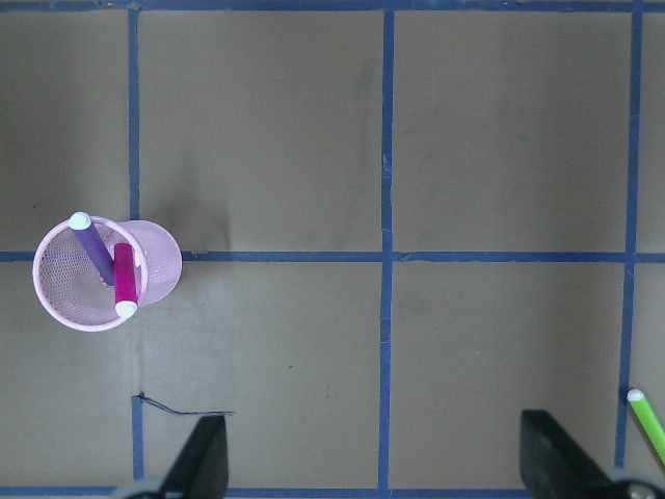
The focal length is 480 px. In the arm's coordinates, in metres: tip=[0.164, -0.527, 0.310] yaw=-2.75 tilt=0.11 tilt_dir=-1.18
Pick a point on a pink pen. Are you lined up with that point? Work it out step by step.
Pink pen: at (123, 269)
Spot straight below the gripper: (348, 309)
Error right in the picture ≈ -0.178 m
Error up in the picture ≈ 0.046 m
Picture right, in the arm's axes = (cos(yaw), sin(yaw)) = (cos(-2.75), sin(-2.75)) = (-0.924, -0.382)
Picture up, in the arm's axes = (-sin(yaw), cos(yaw)) = (0.382, -0.924)
Move = error right × picture right + error up × picture up = -0.178 × (-0.924, -0.382) + 0.046 × (0.382, -0.924) = (0.182, 0.025) m
New position = tip + move = (0.164, -0.527) + (0.182, 0.025) = (0.346, -0.502) m
Length of the move = √(0.182² + 0.025²) = 0.184 m
Lined up (within 0.02 m)? 0.184 ≥ 0.02, so no
